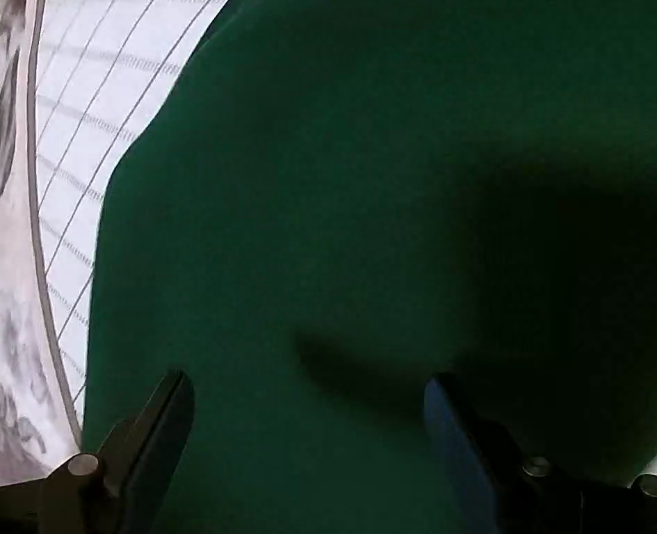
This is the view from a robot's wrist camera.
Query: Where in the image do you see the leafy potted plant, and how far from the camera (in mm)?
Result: not in this picture
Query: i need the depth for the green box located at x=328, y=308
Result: not visible
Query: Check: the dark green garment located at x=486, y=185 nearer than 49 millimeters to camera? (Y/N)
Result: N
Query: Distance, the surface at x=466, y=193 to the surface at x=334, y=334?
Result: 65 millimeters
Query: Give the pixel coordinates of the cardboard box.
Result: not found
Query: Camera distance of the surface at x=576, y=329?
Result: 112 millimeters
